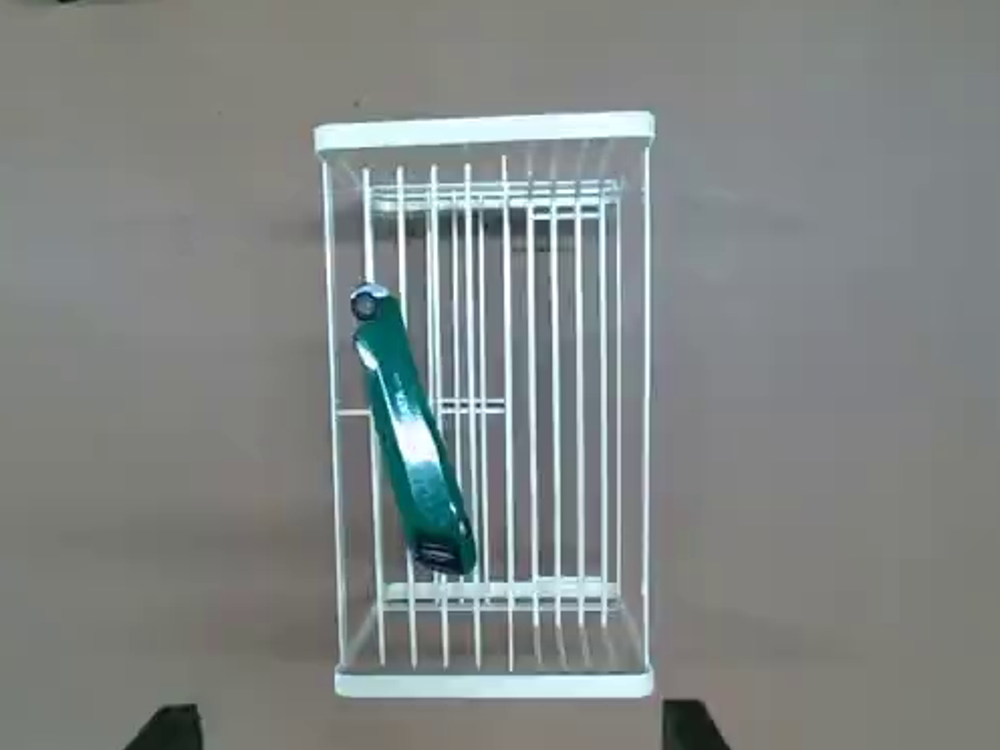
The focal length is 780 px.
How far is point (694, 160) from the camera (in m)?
0.568
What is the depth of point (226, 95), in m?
0.581
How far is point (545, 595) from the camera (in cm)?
59.6
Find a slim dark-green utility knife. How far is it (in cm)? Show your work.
Position in the image: (424, 480)
Edges: (364, 284), (451, 574)
Size in pixels = √((451 - 364)² + (574 - 284)²) = 303 px
Actual size ≈ 16.8 cm
Depth = focal length · actual size / size in pixels = 780 · 16.8 / 303 = 43.2 cm
